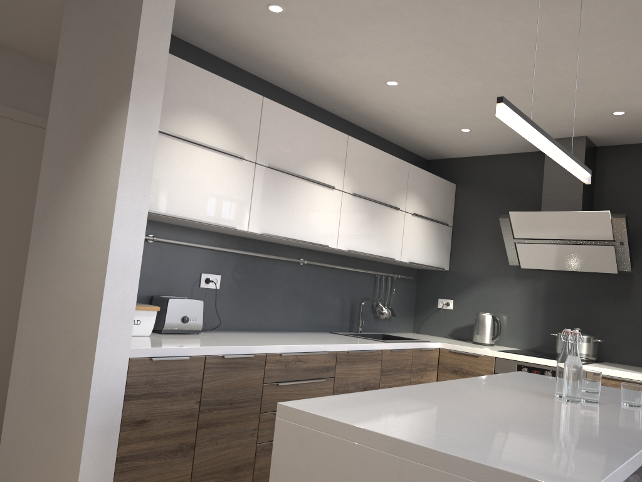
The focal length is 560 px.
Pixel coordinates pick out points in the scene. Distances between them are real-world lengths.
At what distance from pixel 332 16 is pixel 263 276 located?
5.62 ft

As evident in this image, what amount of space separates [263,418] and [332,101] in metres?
2.23

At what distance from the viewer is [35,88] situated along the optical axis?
371 centimetres

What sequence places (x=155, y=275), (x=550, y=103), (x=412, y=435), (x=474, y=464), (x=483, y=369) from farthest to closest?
(x=483, y=369) → (x=550, y=103) → (x=155, y=275) → (x=412, y=435) → (x=474, y=464)

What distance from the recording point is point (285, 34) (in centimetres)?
297

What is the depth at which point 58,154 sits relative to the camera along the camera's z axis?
8.63ft

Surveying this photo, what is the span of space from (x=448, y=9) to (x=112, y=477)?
2.49 metres

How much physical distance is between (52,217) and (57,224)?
0.23ft

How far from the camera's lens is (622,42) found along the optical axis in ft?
8.82

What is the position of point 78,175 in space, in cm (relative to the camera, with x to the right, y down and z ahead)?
(-108, -29, 247)

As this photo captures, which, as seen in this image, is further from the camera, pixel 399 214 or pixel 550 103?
pixel 399 214

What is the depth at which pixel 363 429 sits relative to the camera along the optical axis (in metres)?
1.35

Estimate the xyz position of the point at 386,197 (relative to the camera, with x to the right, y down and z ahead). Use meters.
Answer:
(0.50, -0.33, 4.23)

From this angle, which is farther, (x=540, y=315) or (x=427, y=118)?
(x=540, y=315)

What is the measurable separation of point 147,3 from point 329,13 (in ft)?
2.82

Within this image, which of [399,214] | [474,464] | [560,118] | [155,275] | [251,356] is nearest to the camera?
[474,464]

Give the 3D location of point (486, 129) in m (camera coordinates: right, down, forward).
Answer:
(1.26, -0.85, 4.23)

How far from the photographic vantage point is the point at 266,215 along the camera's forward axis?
327cm

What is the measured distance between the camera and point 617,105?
3.48m

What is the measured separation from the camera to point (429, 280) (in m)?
5.16

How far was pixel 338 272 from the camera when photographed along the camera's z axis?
170 inches

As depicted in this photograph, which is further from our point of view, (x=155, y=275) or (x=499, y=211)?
(x=499, y=211)

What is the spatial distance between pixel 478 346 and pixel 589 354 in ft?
2.57
